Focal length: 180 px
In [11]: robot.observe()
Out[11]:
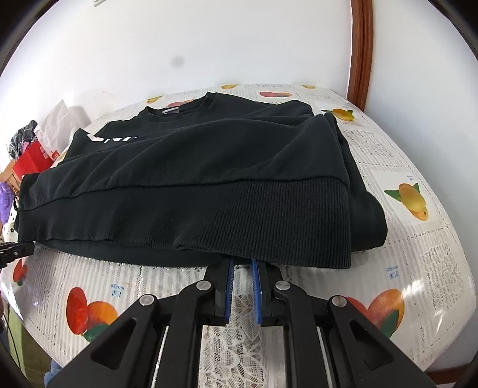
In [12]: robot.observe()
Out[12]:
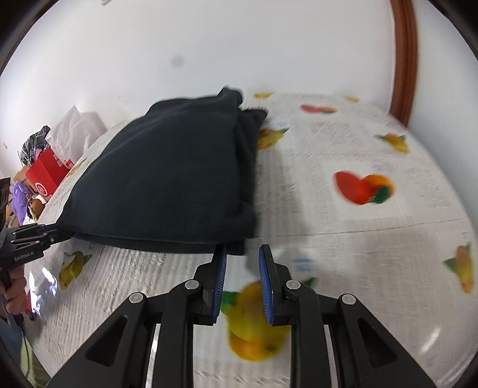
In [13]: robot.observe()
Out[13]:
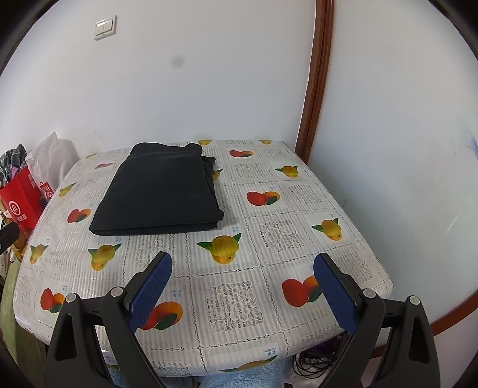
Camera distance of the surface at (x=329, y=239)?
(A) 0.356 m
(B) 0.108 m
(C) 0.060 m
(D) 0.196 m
(A)
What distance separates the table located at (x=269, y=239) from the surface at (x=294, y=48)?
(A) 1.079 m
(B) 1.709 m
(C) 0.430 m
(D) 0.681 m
(D)
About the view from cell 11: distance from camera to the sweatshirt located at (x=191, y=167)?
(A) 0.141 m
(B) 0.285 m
(A)
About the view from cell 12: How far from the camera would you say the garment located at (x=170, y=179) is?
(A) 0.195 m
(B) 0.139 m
(B)
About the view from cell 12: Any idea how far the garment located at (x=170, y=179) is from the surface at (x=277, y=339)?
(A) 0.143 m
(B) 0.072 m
(A)
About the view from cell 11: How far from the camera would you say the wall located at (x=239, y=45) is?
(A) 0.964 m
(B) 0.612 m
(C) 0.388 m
(C)
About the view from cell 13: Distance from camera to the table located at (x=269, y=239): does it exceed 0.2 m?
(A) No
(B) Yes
(B)
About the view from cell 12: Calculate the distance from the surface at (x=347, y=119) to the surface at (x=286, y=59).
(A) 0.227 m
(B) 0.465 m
(A)
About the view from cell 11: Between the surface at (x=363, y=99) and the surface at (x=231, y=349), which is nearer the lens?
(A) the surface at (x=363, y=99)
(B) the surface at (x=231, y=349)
(B)
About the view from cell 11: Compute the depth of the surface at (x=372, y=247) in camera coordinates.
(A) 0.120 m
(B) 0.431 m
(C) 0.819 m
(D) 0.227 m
(A)
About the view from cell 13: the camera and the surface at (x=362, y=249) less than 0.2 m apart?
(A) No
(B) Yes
(A)
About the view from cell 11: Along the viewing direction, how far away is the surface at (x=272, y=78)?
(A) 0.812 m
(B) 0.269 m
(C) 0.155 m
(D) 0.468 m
(D)
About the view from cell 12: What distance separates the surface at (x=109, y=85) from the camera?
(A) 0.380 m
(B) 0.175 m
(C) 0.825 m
(A)
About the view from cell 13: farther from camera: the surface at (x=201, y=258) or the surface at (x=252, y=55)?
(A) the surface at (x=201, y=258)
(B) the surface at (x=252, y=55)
(B)
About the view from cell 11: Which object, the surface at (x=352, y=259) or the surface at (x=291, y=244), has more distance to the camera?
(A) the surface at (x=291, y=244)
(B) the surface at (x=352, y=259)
(B)
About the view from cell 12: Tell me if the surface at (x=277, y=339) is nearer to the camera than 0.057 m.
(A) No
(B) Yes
(A)
